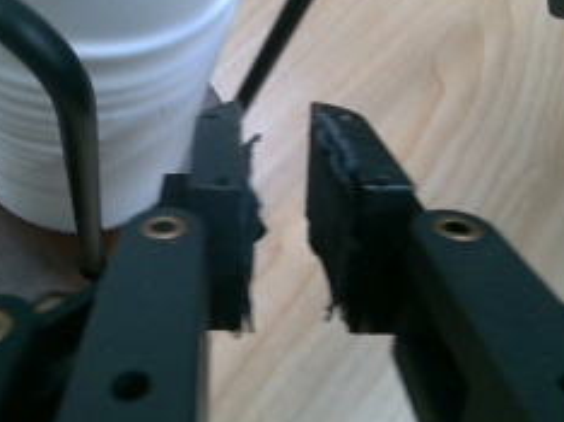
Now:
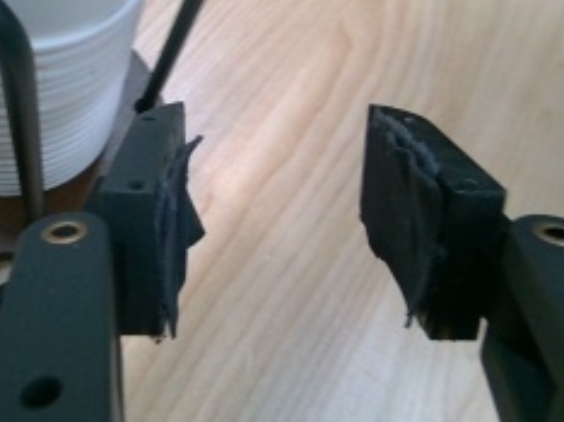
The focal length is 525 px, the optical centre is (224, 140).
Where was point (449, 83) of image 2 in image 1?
[555, 138]
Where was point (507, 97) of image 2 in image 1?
out of view
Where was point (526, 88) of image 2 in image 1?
out of view
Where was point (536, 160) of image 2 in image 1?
out of view
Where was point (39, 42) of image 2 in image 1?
[106, 82]
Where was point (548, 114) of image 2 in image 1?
out of view
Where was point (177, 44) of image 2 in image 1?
[255, 85]
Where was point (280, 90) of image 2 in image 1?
hidden
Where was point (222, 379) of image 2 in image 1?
out of view
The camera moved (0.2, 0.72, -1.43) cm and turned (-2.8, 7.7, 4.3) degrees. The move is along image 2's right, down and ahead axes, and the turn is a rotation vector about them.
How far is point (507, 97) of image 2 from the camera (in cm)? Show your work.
Same point in image 1: out of view, so can't triangulate
Depth ≈ 30.8 cm
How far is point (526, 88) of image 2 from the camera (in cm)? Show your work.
Same point in image 1: out of view, so can't triangulate
Depth ≈ 31.7 cm
